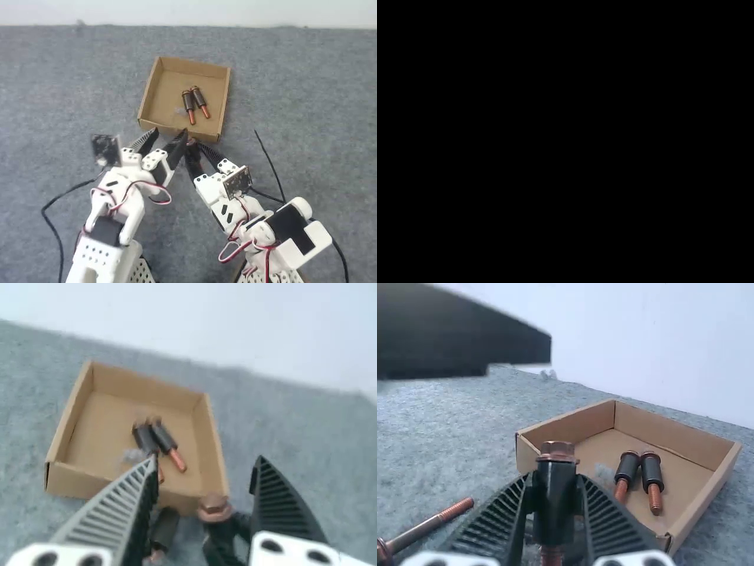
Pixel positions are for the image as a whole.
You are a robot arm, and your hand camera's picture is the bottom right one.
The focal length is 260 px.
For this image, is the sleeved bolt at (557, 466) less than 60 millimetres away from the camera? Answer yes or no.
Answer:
no
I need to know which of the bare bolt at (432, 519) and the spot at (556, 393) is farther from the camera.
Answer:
the spot at (556, 393)
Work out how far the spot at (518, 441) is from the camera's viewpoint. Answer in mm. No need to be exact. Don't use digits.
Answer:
two hundred thirty-three millimetres
